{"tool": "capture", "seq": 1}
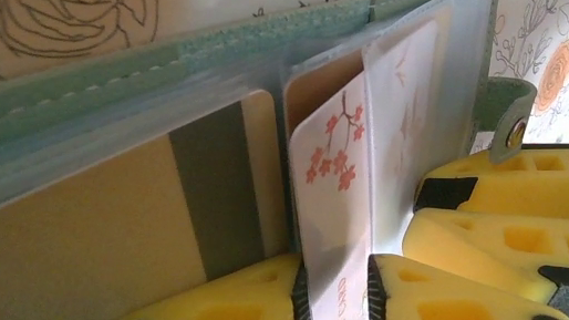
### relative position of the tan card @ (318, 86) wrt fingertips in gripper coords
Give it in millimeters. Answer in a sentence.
Reaching the tan card @ (318, 86) means the fingers travel 4 mm left, 43 mm up and 0 mm forward.

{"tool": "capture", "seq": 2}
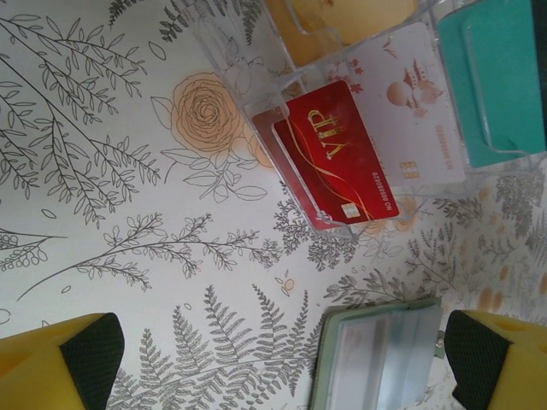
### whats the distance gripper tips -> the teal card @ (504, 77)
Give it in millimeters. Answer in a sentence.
From the fingertips, the distance to the teal card @ (504, 77) comes to 157 mm.

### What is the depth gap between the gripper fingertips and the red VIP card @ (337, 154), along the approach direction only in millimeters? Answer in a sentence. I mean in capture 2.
Measured along the approach axis, the fingertips are short of the red VIP card @ (337, 154) by 101 mm.

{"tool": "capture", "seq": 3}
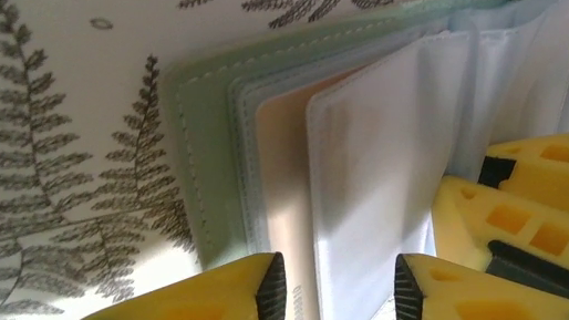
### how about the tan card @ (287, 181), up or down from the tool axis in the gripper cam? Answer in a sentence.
To aim directly at the tan card @ (287, 181), the end effector must shift, in its own camera frame, up.

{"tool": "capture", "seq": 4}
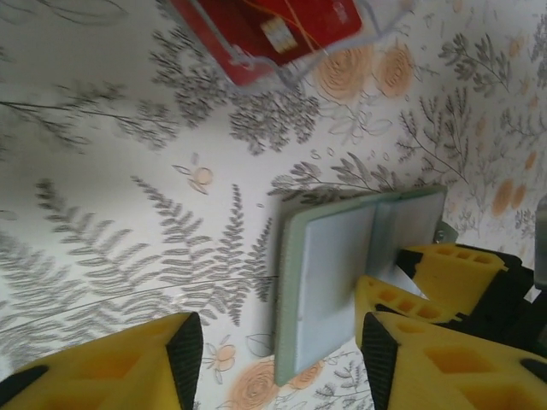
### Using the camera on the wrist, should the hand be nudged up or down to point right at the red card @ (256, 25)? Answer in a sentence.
From the wrist cam's viewpoint, getting the tool on the red card @ (256, 25) means going up.

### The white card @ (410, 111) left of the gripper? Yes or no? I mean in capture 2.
No.

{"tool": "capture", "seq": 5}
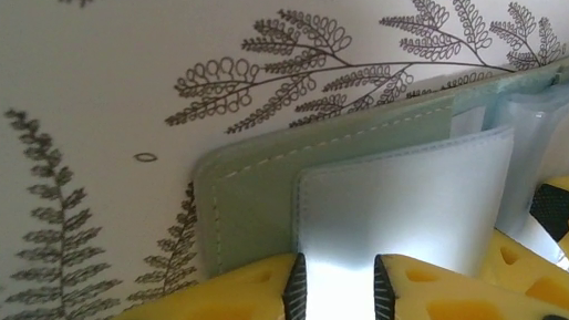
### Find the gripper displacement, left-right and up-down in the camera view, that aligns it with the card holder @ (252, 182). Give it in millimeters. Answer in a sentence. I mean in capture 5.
To center the card holder @ (252, 182) on the tool axis, the gripper moves 16 mm left and 27 mm up.

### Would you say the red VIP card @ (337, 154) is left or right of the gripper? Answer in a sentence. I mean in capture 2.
To reach the red VIP card @ (337, 154), the hand has to go right.

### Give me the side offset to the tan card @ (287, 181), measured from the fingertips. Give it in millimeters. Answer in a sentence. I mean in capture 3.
Lining my fingers up with the tan card @ (287, 181) takes a sideways move of 12 mm left.

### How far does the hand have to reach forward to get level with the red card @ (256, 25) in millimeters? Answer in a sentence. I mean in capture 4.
The approach depth from the fingertips to the red card @ (256, 25) is about 56 mm.

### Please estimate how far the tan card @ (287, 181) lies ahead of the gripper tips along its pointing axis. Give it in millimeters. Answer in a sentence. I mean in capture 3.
Along where the gripper points, the separation between its tips and the tan card @ (287, 181) is 12 mm.

